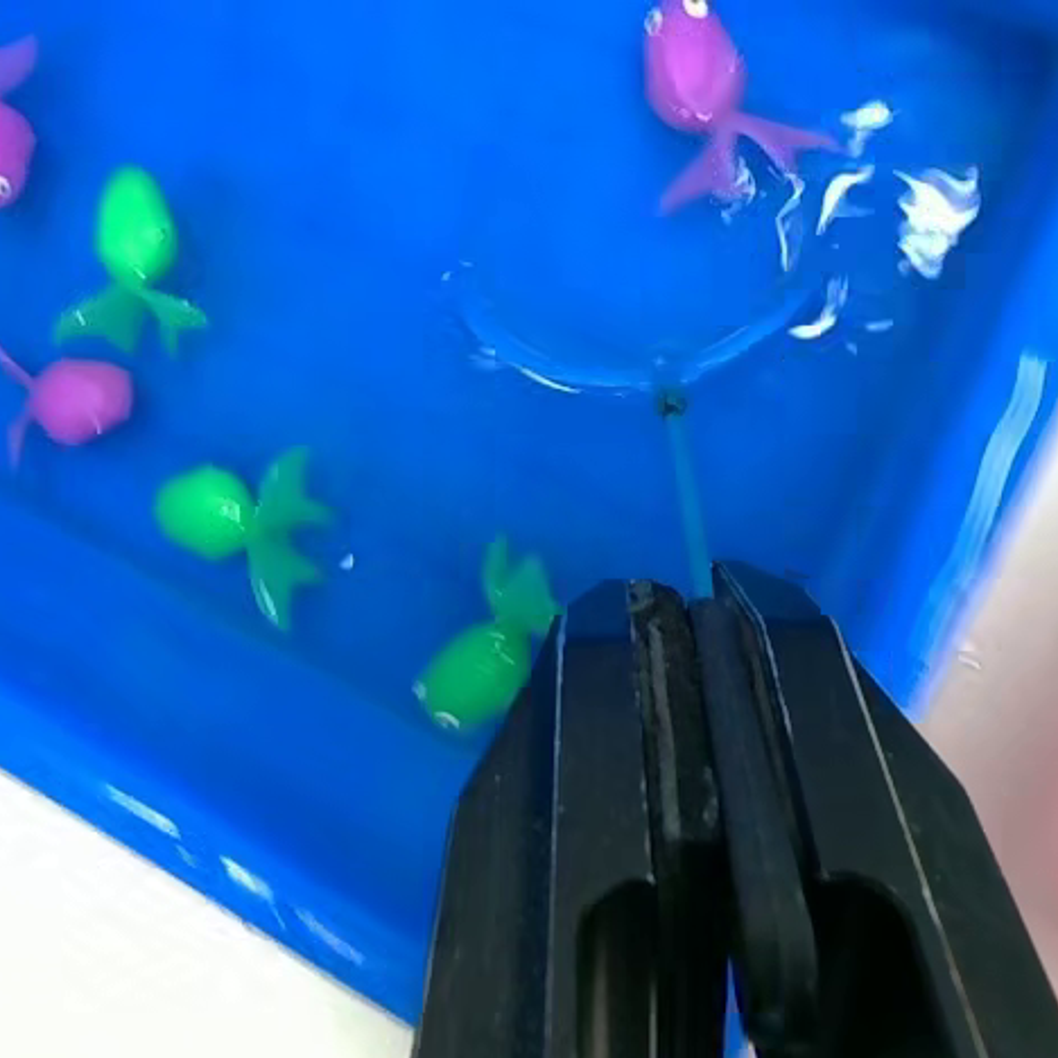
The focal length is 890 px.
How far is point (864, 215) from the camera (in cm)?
16.4
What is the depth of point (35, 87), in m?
0.192
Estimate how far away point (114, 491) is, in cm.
18.7
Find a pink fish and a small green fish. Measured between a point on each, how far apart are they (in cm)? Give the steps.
Pink fish: pixel (692, 62), depth ≈ 16.1 cm
Small green fish: pixel (475, 677), depth ≈ 16.5 cm
Gap across the image ≈ 12.0 cm
Depth gap = 16.5 − 16.1 = 0.4 cm
Straight-line distance = √(gap across the image² + depth gap²) = √(12.0² + 0.4²) = 12.0 cm
